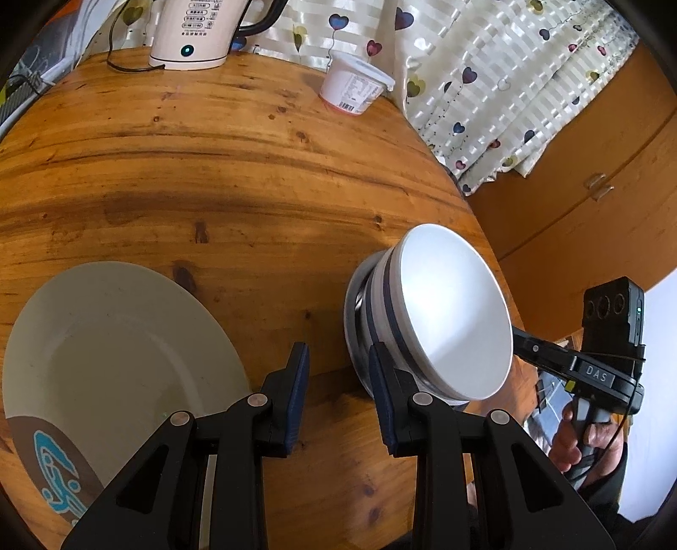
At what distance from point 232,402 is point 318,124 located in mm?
344

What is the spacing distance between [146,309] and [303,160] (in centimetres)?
21.7

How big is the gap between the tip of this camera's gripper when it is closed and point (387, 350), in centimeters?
3.0

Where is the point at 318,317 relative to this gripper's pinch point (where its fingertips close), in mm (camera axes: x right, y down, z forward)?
(-12, -11, 51)

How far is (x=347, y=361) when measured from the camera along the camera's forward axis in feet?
0.578

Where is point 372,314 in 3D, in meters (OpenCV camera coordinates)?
(0.018, 0.015, 0.128)

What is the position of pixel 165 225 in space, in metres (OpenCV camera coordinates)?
(-0.121, -0.041, 0.152)

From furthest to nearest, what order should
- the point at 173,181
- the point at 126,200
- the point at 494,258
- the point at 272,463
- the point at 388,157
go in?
the point at 494,258 > the point at 388,157 > the point at 173,181 > the point at 126,200 > the point at 272,463

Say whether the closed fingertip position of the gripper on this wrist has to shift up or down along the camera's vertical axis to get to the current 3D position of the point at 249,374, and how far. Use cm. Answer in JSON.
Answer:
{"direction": "down", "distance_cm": 1.9}

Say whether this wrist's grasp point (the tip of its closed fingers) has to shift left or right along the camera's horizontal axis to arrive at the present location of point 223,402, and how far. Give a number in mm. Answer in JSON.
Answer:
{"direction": "left", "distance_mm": 51}

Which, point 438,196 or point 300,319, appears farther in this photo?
point 438,196

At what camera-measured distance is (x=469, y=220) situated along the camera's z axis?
39.8cm

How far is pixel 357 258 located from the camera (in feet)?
0.735

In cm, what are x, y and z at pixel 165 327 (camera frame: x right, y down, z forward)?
(-8.2, 2.1, 10.3)

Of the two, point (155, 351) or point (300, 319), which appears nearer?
point (155, 351)

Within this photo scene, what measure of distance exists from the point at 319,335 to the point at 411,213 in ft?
0.676

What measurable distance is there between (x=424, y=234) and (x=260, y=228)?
0.120 m

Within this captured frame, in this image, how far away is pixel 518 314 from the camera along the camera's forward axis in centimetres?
34.7

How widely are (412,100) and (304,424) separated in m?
0.812

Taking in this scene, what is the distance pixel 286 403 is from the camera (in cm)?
7.9

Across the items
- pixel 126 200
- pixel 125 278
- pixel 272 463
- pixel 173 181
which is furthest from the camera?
pixel 173 181

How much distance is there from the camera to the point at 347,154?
30.1 cm

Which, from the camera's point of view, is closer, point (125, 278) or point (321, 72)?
point (125, 278)

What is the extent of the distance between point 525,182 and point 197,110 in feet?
3.564

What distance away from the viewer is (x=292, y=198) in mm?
220

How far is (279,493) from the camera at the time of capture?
0.113 m

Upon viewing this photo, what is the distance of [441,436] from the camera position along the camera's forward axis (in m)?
0.060
